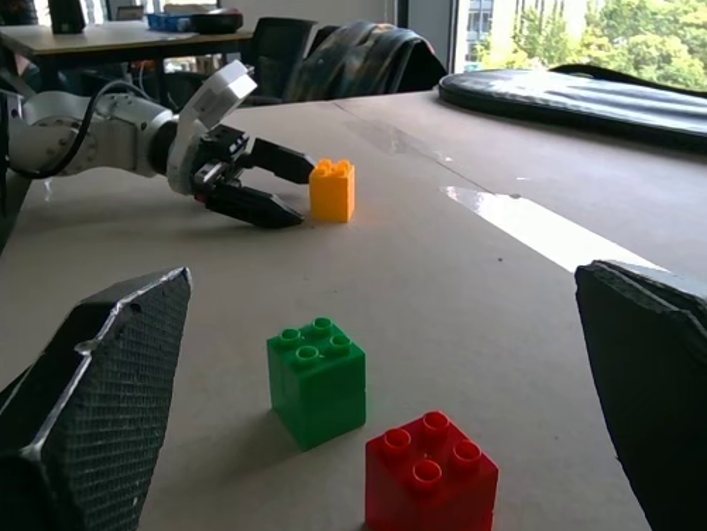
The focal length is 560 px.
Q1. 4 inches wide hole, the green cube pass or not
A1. Yes

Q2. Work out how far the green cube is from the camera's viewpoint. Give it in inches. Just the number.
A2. 8.5

